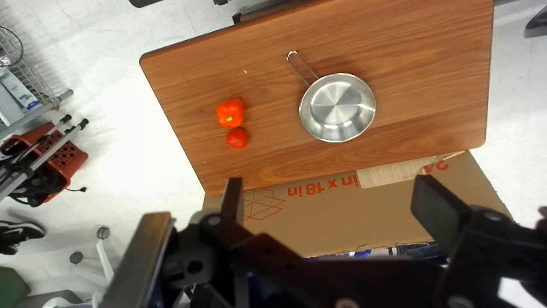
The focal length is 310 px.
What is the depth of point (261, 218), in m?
0.68
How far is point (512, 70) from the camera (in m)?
1.28
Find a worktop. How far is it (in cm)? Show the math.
Position in the image: (406, 64)
Endpoints: (165, 114), (490, 56)
Size in the image = sqrt((490 - 165)**2 + (114 - 56)**2) = 330 px
True size ~ 59.5 cm
Depth = focal length * true size / size in the image = 310 * 59.5 / 330 = 55.9 cm
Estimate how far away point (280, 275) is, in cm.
8.0
